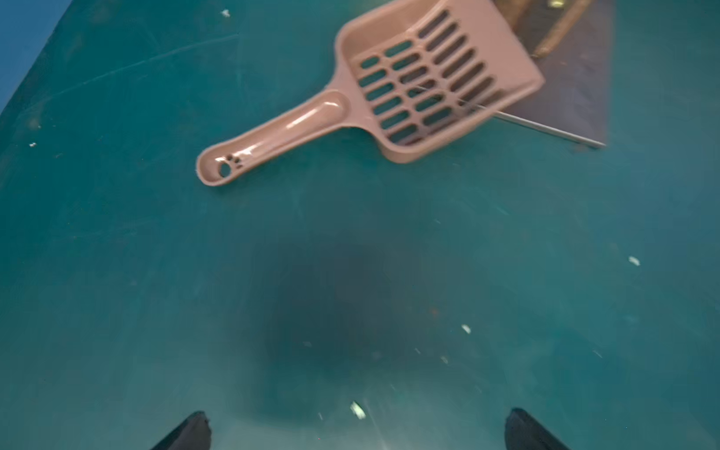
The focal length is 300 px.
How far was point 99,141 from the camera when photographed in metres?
0.185

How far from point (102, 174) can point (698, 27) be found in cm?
45.0

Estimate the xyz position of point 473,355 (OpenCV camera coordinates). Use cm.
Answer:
(6.4, 6.9, 16.3)

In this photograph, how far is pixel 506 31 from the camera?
0.599ft

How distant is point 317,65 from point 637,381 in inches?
10.62

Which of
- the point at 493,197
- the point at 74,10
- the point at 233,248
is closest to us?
the point at 233,248

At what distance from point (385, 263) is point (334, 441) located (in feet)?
0.300

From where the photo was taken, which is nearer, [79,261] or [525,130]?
[79,261]

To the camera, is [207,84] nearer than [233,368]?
No

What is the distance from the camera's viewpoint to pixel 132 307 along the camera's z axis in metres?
0.158

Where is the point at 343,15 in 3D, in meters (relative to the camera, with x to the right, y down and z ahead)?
(-0.012, -0.140, 0.222)

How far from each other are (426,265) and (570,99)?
0.159 m

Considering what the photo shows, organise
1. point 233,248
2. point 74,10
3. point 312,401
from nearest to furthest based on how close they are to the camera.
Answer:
point 312,401, point 233,248, point 74,10

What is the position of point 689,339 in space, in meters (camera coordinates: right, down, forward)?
(0.201, 0.065, 0.177)

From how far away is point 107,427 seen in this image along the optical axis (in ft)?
0.463

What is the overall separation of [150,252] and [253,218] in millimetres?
60

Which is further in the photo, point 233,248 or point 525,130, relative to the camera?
point 525,130

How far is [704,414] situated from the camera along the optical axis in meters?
0.166

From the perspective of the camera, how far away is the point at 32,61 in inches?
7.80

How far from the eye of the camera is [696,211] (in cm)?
20.3

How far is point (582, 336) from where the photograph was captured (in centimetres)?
17.1

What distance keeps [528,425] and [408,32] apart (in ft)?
0.714

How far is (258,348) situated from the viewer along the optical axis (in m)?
0.155
